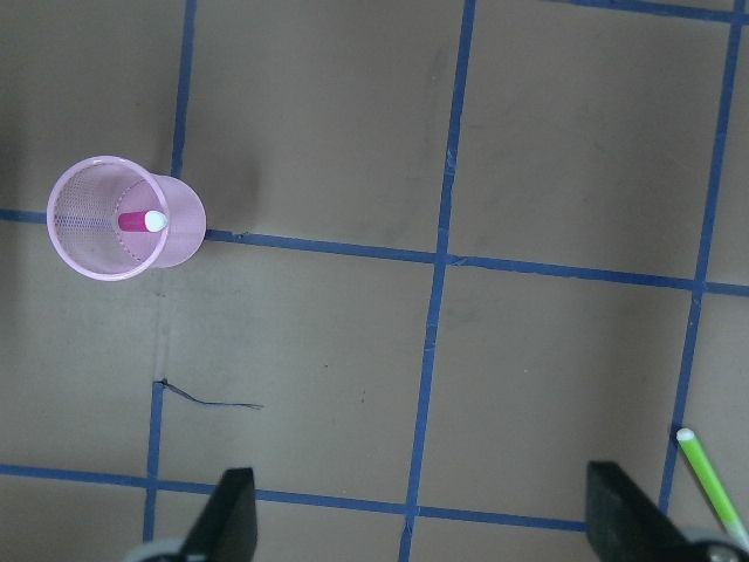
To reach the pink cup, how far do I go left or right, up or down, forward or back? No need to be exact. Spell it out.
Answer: Left twenty-three centimetres, then up eleven centimetres, then forward twenty-nine centimetres.
